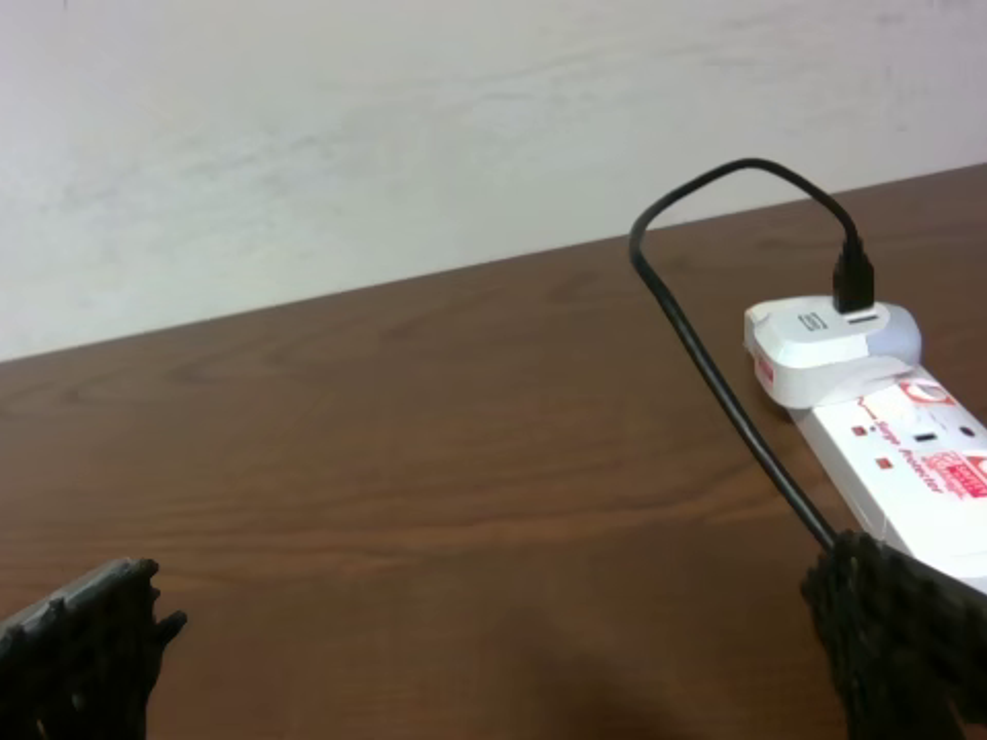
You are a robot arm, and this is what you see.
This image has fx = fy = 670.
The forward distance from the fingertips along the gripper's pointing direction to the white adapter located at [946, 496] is 14.4 cm.
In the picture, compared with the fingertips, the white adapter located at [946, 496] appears higher.
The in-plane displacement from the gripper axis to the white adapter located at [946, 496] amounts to 18.7 cm right and 8.2 cm down.
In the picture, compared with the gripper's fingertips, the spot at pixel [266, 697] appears lower.
